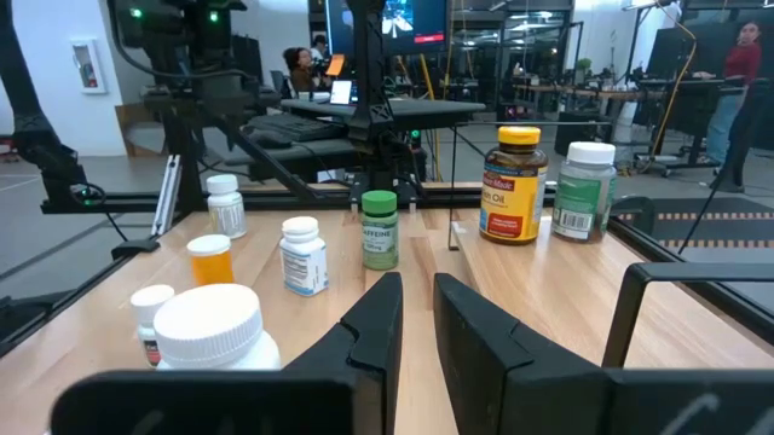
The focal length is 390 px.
Swinging the camera right or left would put the orange vial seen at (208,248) closer to the centre of view. Which is it? Answer: left
If I flick the orange vial sideways toward whichever left-or-right border of the image is farthest, does it go right or left? Answer: right
